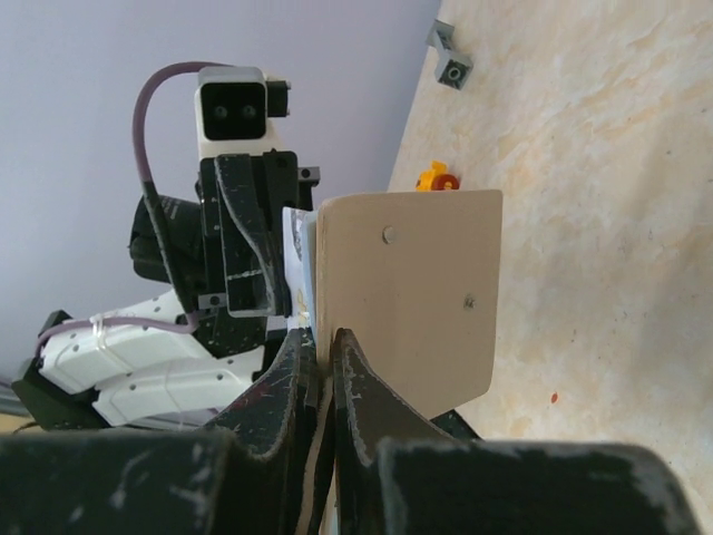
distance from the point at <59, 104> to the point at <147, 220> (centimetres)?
about 47.5 cm
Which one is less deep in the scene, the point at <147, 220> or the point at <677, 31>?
the point at <677, 31>
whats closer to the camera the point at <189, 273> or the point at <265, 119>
the point at <265, 119>
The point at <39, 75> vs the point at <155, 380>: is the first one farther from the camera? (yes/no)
yes
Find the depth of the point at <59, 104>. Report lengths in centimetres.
about 68.4 cm
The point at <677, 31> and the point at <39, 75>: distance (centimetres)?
about 76.2 cm
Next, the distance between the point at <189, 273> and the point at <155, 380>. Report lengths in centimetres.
about 18.3 cm
